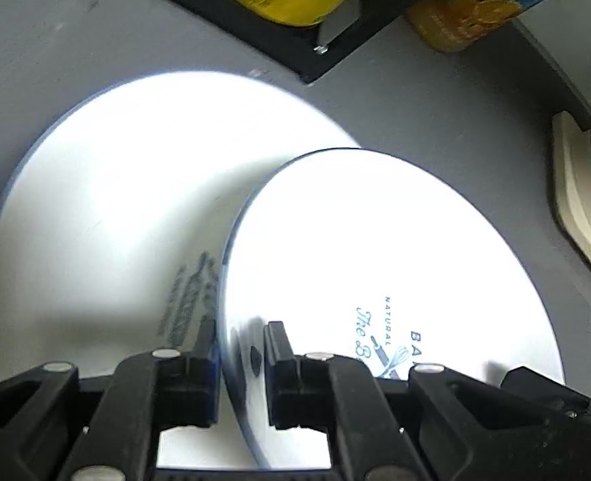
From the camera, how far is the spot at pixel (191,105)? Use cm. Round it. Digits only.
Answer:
20
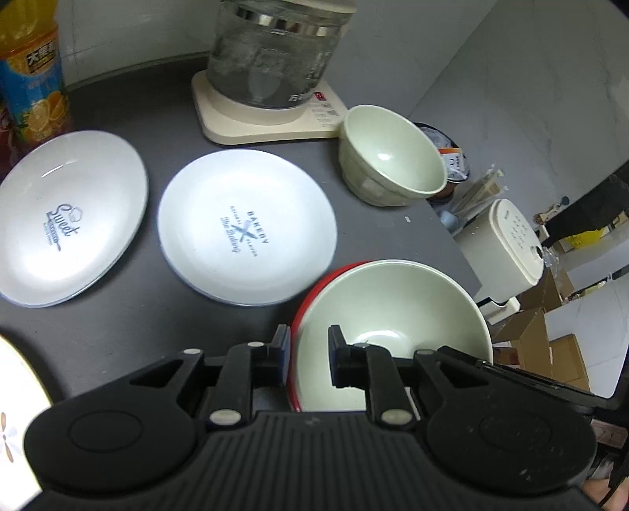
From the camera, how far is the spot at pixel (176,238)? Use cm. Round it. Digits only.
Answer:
24
